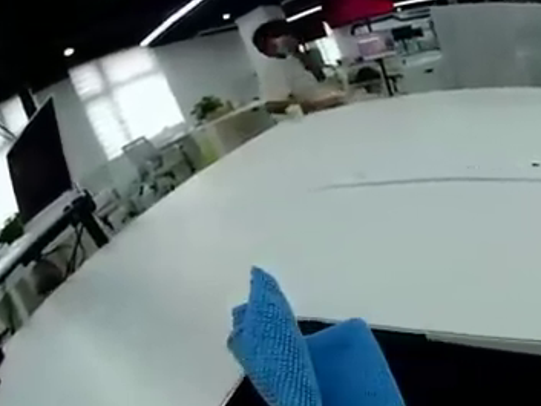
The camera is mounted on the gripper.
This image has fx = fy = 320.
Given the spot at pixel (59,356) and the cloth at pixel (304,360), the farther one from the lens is the spot at pixel (59,356).
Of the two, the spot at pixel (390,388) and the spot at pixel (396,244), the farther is the spot at pixel (396,244).
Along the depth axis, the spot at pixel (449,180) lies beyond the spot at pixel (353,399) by 18.2 cm.
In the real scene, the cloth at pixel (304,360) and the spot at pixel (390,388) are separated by 3.8 cm, point to point.
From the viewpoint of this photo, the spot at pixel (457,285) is 16.1 cm away.
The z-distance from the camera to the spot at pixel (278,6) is 568.1 cm.
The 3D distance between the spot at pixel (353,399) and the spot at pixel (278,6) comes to 691.8 cm.
